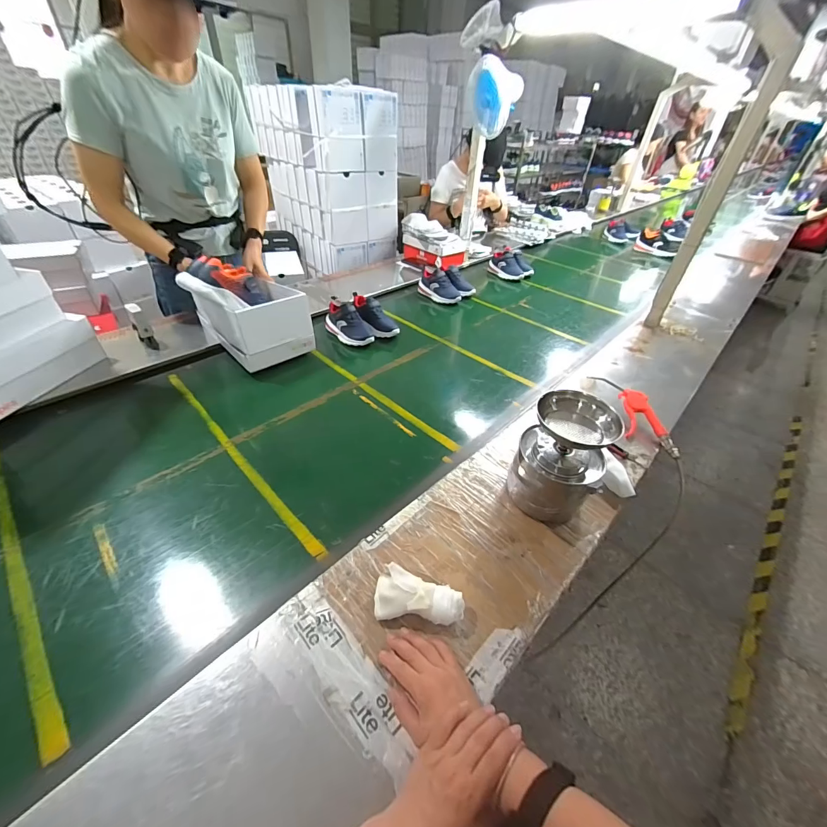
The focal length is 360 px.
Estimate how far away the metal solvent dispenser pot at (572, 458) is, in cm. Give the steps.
Endpoints: (587, 393), (539, 521)
True size ≈ 22.9 cm
Apparent size = √((587 − 539)² + (521 − 393)²) = 137 px
Depth = focal length × true size ÷ apparent size = 360 × 22.9 ÷ 137 = 60.2 cm
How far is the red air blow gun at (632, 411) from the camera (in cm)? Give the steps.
Endpoints: (586, 376), (679, 457)
True size ≈ 29.5 cm
Apparent size = √((679 − 586)² + (457 − 376)²) = 123 px
Depth = focal length × true size ÷ apparent size = 360 × 29.5 ÷ 123 = 86.3 cm
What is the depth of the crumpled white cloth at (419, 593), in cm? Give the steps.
Endpoints: (374, 593), (464, 600)
True size ≈ 12.6 cm
Apparent size = √((464 − 374)² + (600 − 593)²) = 90 px
Depth = focal length × true size ÷ apparent size = 360 × 12.6 ÷ 90 = 50.4 cm
